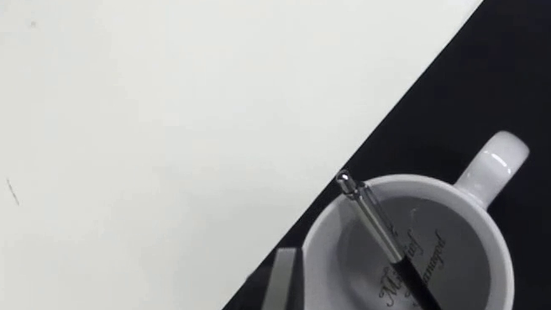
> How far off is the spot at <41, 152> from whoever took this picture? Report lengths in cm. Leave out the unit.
40.7
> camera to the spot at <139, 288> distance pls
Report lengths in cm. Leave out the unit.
37.2
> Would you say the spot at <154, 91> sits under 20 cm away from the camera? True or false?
false
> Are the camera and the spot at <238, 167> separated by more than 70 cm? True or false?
false
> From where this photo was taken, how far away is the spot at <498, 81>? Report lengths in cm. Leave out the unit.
31.8
